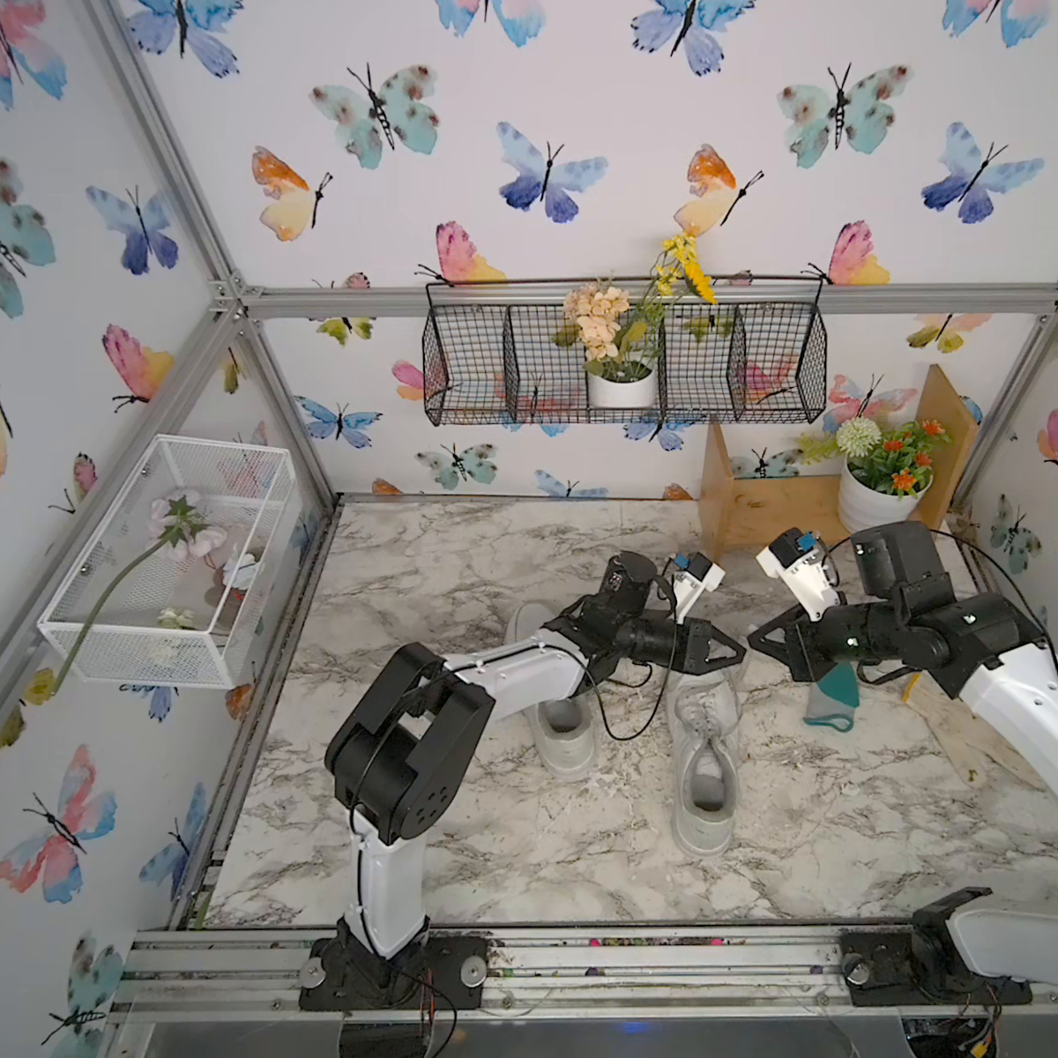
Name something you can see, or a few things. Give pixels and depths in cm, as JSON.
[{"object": "pink artificial flower stem", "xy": [186, 531], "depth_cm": 75.7}, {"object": "aluminium front rail", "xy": [145, 987], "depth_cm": 75.1}, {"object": "white pot peach flowers", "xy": [614, 331], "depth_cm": 84.0}, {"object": "white wire mesh basket", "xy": [188, 575], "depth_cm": 75.3}]
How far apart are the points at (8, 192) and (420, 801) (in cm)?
70.8
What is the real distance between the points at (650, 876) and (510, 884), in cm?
17.3
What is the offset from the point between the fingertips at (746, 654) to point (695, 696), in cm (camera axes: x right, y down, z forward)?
-5.7, 6.5, 6.2
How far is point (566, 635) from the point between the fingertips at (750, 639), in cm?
21.2
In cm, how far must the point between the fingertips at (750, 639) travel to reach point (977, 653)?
27.5
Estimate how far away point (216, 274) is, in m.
0.905
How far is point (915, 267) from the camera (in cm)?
94.4
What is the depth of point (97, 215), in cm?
74.0
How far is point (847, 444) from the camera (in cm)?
100.7
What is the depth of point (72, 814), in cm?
69.9
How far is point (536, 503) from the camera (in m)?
1.241
